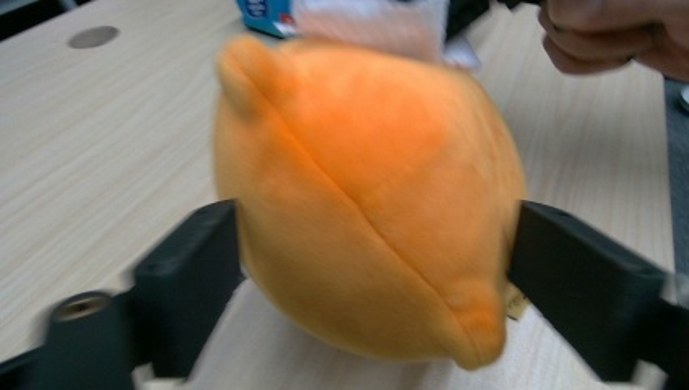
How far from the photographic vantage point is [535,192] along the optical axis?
0.212 m

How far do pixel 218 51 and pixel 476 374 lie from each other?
1.098 ft

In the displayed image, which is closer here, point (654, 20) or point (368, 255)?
point (368, 255)

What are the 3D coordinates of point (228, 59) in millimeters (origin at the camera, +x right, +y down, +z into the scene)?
(-25, -29, 76)

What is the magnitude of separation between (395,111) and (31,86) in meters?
0.379

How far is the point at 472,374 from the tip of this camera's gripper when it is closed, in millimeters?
92

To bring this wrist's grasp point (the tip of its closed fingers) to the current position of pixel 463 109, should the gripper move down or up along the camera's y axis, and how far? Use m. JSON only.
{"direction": "up", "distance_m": 0.028}

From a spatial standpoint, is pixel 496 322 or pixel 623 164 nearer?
pixel 496 322

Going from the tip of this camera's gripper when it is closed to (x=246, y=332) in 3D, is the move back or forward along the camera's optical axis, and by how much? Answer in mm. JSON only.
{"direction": "forward", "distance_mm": 54}

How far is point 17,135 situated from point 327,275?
1.012ft

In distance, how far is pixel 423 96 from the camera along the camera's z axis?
3.31 inches

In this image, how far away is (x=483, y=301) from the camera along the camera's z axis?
8.2 cm

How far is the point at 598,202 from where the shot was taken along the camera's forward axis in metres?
0.205

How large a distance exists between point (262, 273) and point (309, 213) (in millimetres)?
20

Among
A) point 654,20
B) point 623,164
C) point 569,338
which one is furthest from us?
point 623,164

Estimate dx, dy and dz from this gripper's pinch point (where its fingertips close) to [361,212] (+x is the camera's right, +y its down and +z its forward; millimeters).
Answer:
(-6, -2, -22)

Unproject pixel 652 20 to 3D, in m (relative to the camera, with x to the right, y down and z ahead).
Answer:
(0.127, -0.072, 0.144)

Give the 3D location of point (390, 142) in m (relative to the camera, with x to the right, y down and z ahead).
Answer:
(0.012, -0.013, 0.085)

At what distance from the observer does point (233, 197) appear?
90mm

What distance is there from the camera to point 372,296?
0.311ft

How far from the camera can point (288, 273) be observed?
88 mm

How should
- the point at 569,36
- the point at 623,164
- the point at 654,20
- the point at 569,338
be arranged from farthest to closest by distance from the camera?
the point at 623,164
the point at 569,36
the point at 654,20
the point at 569,338

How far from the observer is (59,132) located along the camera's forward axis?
0.884ft

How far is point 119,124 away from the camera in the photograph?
0.891 feet

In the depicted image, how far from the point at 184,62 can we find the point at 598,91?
35.4cm

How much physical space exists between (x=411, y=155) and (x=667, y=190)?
216 mm
